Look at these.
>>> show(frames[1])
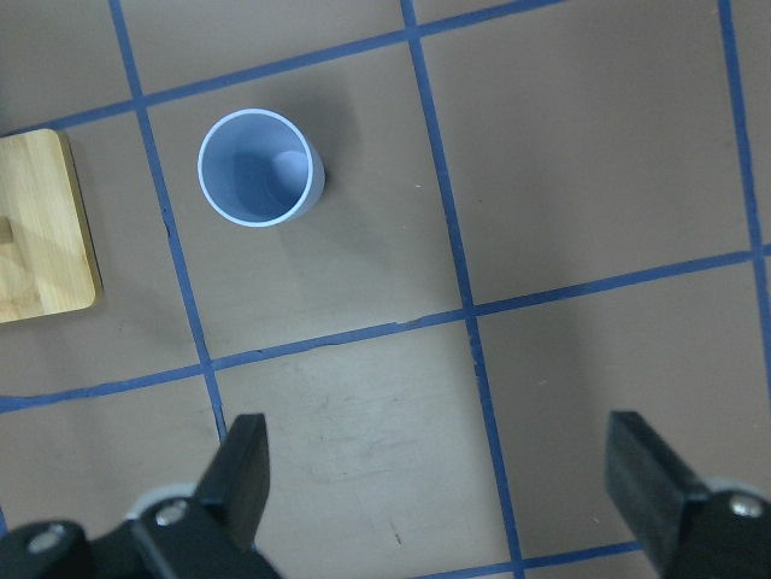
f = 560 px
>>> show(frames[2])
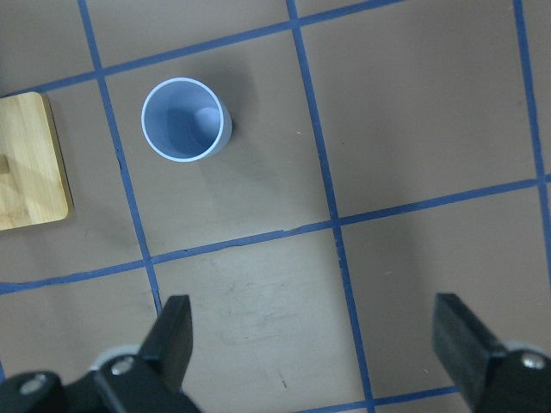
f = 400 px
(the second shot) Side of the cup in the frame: left.
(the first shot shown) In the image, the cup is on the left.
